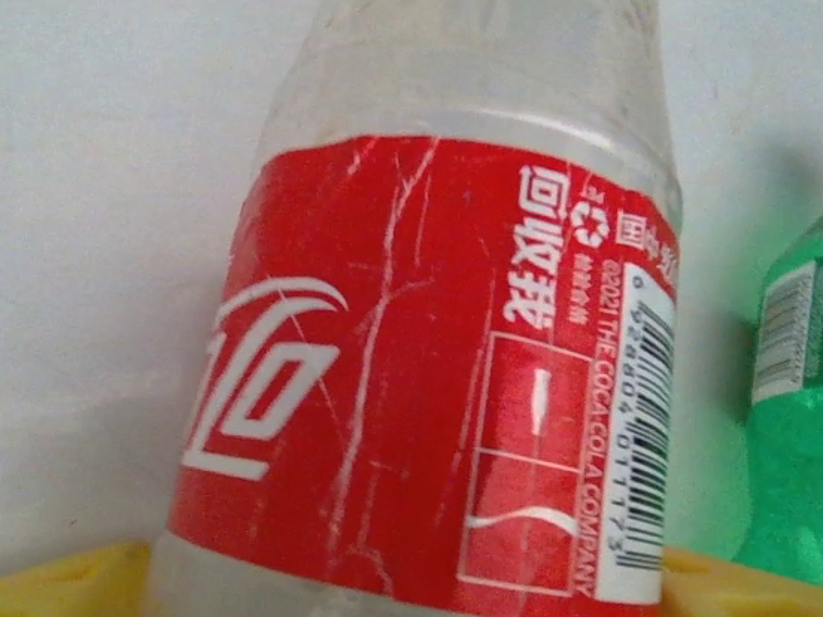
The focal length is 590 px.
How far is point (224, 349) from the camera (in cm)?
7.2
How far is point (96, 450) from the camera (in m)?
0.09
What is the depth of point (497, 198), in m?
0.06
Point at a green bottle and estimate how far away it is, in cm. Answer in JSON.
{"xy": [792, 538], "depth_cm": 12.0}
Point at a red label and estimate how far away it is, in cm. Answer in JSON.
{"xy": [431, 418], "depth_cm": 5.8}
